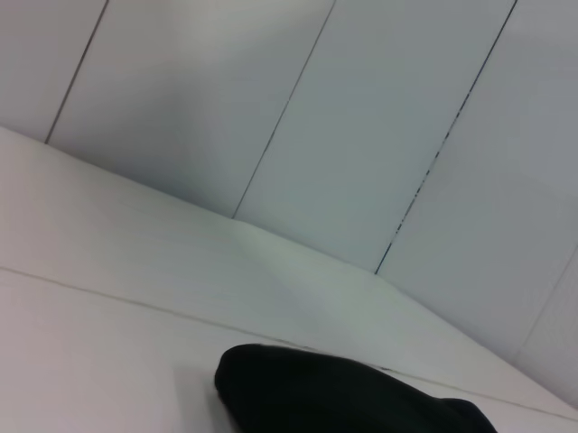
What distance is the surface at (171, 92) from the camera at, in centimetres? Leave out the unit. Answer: 96.0
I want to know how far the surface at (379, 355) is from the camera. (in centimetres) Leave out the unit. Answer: 62.4
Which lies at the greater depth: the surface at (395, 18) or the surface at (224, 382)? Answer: surface at (395, 18)
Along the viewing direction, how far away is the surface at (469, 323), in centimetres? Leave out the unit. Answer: 107.0
